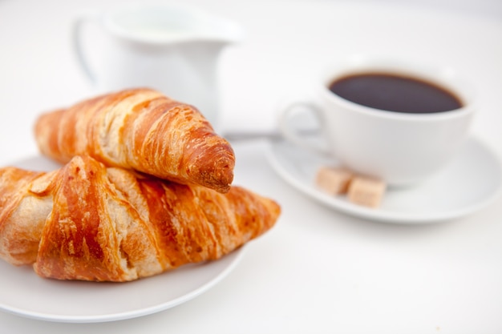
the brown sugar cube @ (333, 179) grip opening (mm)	16
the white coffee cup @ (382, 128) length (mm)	115
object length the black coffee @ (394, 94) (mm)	84
